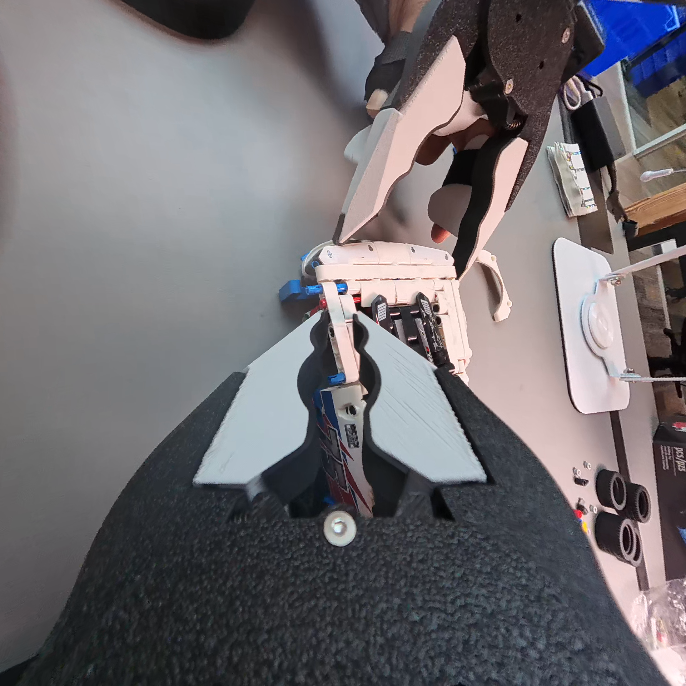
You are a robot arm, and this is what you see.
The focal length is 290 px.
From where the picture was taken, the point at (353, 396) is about 0.147 metres away.
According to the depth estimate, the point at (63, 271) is 0.134 metres from the camera.
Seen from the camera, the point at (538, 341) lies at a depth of 0.325 metres.
